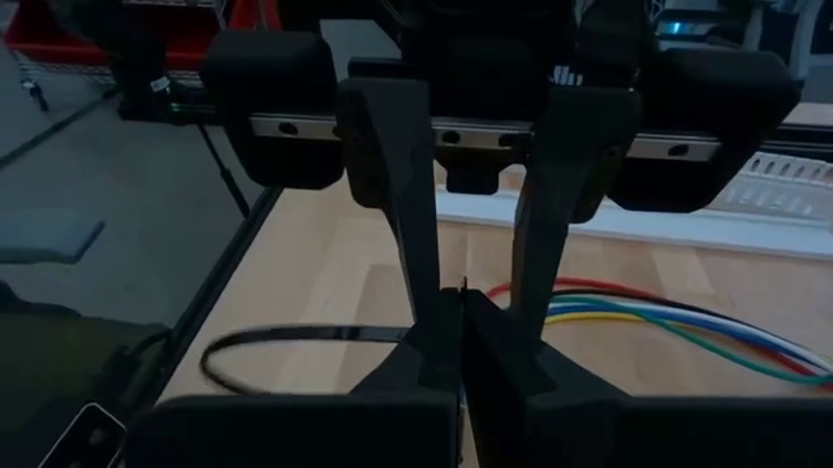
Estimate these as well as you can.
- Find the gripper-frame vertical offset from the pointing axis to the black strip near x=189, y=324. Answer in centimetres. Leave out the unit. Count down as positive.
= 12.6
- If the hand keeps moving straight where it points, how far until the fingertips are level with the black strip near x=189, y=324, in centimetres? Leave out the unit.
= 19.0
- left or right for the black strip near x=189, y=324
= left
